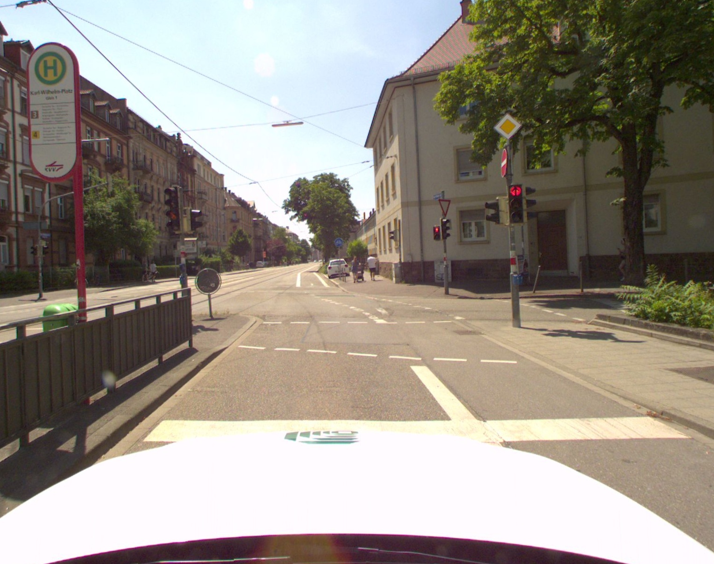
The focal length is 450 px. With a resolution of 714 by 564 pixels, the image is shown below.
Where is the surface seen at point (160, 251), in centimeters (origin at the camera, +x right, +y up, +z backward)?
(-2657, 395, -5842)

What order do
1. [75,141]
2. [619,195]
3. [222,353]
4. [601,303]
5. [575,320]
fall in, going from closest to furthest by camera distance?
[75,141] → [222,353] → [575,320] → [601,303] → [619,195]

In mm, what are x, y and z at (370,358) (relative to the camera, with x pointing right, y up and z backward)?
(167, -1172, -7157)

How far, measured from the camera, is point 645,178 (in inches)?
649

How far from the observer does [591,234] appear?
2066 cm

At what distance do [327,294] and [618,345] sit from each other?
13.9m

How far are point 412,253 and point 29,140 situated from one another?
20.2m

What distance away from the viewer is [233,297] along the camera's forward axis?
18.7m

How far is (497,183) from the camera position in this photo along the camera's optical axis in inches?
867

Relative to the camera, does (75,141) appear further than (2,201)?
No

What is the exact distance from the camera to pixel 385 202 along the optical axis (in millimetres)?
29237

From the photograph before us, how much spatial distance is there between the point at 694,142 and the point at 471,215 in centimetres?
878

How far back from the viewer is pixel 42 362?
11.8 ft

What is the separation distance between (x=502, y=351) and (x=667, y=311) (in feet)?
10.8

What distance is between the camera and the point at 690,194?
18.9 meters

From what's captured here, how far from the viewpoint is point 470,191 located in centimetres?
2246

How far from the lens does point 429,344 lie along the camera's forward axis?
330 inches

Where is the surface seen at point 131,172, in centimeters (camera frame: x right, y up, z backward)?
(-2587, 1238, -4904)

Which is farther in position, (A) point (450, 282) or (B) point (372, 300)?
(A) point (450, 282)

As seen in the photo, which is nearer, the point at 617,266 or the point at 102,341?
the point at 102,341

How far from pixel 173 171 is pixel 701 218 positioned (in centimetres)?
6143

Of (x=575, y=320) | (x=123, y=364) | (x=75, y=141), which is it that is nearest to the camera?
(x=75, y=141)

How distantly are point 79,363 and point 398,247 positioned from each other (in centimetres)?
2149
